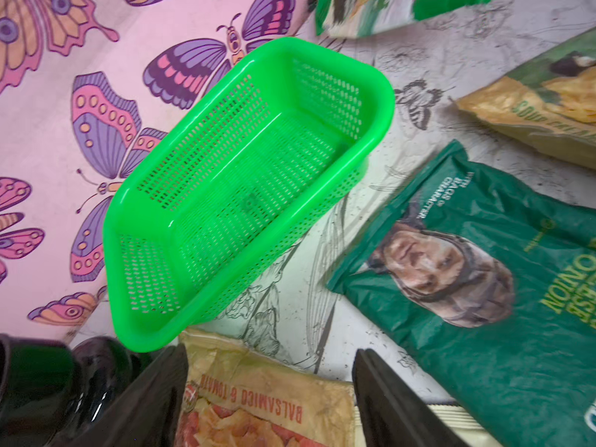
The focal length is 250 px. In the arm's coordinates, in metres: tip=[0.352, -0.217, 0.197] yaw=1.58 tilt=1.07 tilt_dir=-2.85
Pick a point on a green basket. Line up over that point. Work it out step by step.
Green basket: pixel (258, 160)
Where the gripper would land: (361, 369)
Error right in the image ≈ -0.106 m
Error up in the image ≈ 0.271 m
Image right, in the arm's axes = (cos(yaw), sin(yaw)) = (cos(1.58), sin(1.58)) = (-0.009, 1.000)
Image up, in the arm's axes = (-sin(yaw), cos(yaw)) = (-1.000, -0.009)
Move = error right * image right + error up * image up = -0.106 * (-0.009, 1.000) + 0.271 * (-1.000, -0.009) = (-0.270, -0.108) m
Target = tip + move = (0.352, -0.217) + (-0.270, -0.108) = (0.082, -0.325) m
Length of the move = sqrt((-0.270)^2 + (-0.108)^2) = 0.291 m
Already lined up (within 0.02 m)? 0.291 >= 0.02, so no
